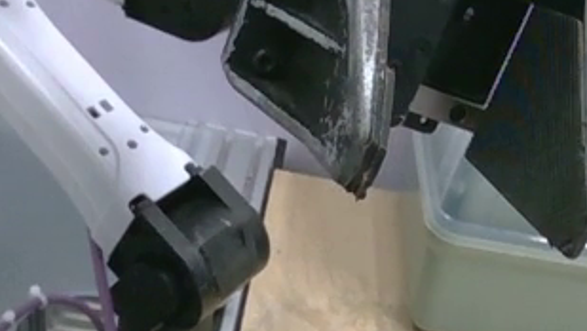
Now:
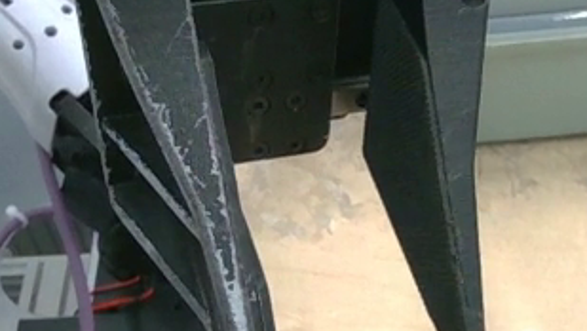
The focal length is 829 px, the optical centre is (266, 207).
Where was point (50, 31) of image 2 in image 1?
[131, 144]
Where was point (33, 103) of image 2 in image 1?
[109, 204]
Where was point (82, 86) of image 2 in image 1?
[159, 192]
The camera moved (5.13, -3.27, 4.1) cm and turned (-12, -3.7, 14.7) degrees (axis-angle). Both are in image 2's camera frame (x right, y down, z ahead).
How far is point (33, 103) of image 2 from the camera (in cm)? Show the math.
Same point in image 1: (109, 204)
Lens distortion: small
With the camera's turn undone = (109, 204) rotated by (12, 3.7, -14.7) degrees = (143, 64)
Disparity in x = 143 − 33 = 110 px
Pixels from centre = 143 − 266 = -123 px
Depth = (focal length × move right − pixels from centre × move ahead) ÷ disparity = (829 × 5.13 − (-123) × 4.1) ÷ 110 = (4252.77 − (-504.3)) ÷ 110 = 4757.07 ÷ 110 = 43.2 cm
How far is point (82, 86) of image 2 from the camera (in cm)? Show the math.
Same point in image 1: (159, 192)
Lens distortion: small
With the camera's turn undone = (159, 192) rotated by (12, 3.7, -14.7) degrees = (188, 39)
Disparity in x = 188 − 82 = 106 px
Pixels from centre = 188 − 266 = -78 px
Depth = (focal length × move right − pixels from centre × move ahead) ÷ disparity = (829 × 5.13 − (-78) × 4.1) ÷ 106 = (4252.77 − (-319.8)) ÷ 106 = 4572.57 ÷ 106 = 43.1 cm
